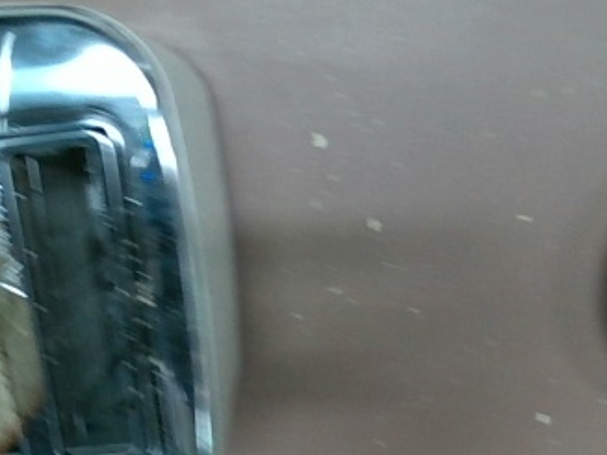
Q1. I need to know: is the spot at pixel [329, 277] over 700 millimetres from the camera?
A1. No.

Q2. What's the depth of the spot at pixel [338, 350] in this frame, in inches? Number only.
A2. 19.6

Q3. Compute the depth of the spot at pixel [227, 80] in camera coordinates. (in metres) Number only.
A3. 0.468

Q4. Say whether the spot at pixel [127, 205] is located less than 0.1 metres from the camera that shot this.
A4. No.

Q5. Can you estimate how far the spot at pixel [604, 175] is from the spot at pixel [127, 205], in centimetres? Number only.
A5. 33.1

